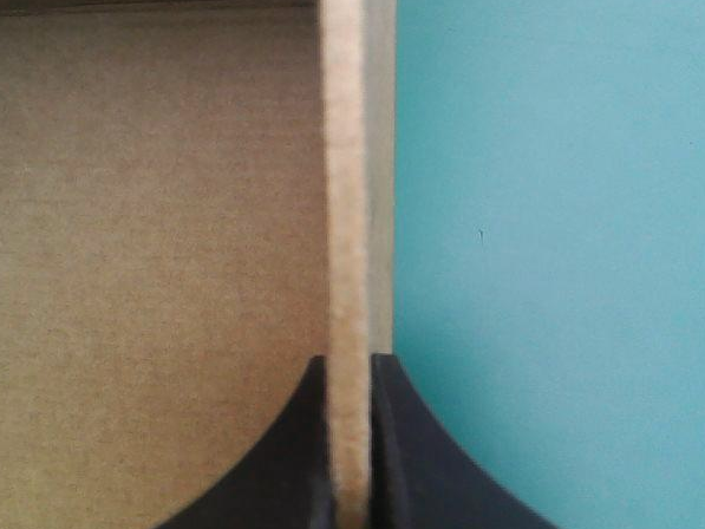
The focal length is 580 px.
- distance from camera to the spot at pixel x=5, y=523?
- Its depth is about 20.7 centimetres.
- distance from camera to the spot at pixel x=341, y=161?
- Its depth is about 6.9 centimetres.
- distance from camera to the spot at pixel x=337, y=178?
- Its depth is about 6.9 centimetres.
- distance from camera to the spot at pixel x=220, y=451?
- Its depth is about 19.1 centimetres.
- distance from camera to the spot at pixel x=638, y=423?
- Its depth is about 35.7 centimetres.
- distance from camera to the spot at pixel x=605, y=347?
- Its depth is about 37.3 centimetres.
